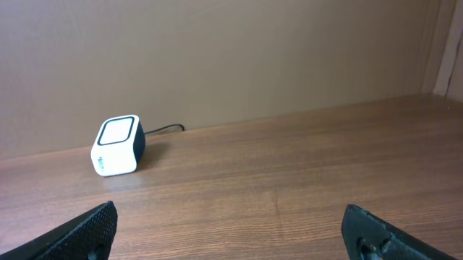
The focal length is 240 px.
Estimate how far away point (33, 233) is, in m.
0.37
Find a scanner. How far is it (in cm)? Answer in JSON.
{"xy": [119, 146], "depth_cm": 46.9}
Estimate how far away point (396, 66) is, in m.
0.56
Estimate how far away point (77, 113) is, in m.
0.61
